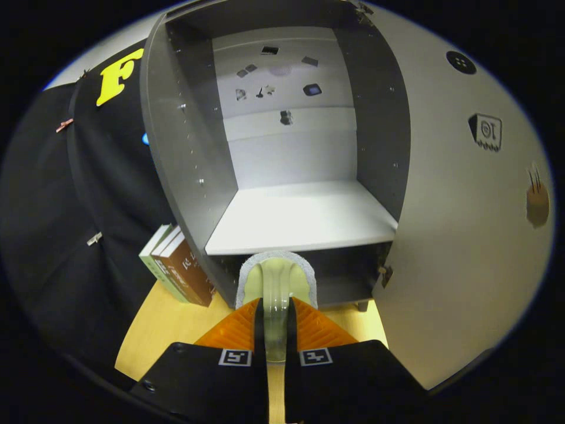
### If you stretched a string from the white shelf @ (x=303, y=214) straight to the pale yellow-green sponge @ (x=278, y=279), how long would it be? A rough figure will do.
Taking depth into account, the white shelf @ (x=303, y=214) and the pale yellow-green sponge @ (x=278, y=279) are 234 millimeters apart.

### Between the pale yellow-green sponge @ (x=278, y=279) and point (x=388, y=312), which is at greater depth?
Of the pale yellow-green sponge @ (x=278, y=279) and point (x=388, y=312), the one with the larger depth is point (x=388, y=312).

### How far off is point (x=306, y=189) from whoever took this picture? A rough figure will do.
Judging by eye, point (x=306, y=189) is 501 millimeters from the camera.

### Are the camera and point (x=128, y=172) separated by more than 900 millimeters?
no

